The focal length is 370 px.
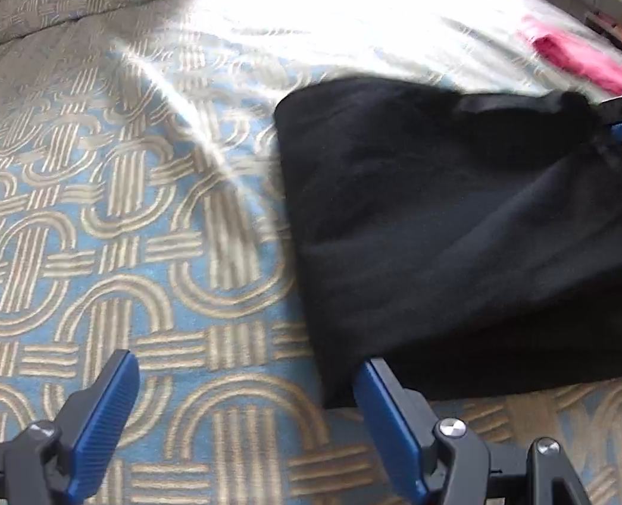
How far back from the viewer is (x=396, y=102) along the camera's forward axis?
19.9cm

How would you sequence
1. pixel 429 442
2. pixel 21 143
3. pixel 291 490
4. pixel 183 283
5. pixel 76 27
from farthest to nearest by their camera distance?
pixel 76 27, pixel 21 143, pixel 183 283, pixel 291 490, pixel 429 442

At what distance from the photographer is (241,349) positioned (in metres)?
0.153

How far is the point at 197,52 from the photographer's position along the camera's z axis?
12.54 inches

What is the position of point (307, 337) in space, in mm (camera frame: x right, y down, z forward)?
(-1, 37, 159)

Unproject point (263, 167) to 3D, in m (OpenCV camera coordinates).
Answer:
(-0.028, -0.053, 0.220)

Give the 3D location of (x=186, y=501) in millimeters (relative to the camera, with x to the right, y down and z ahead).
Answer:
(-44, 96, 110)

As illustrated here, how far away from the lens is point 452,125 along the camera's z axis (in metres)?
0.199

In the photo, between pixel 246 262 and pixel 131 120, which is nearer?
pixel 246 262

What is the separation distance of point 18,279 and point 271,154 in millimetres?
177

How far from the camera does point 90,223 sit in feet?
0.629

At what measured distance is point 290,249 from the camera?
0.186 m

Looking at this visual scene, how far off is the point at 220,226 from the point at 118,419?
0.125 metres

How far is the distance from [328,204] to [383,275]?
45mm

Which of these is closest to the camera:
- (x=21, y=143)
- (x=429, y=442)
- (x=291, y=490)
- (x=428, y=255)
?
(x=429, y=442)

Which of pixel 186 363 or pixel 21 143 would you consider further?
pixel 21 143

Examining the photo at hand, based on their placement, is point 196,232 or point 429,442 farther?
point 196,232

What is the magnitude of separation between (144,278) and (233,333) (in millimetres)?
57

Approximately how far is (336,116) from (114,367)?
170 millimetres

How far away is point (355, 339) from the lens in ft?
0.410

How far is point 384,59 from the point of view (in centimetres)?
31.7

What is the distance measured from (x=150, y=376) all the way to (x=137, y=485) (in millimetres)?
50

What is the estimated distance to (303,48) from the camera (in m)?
0.325
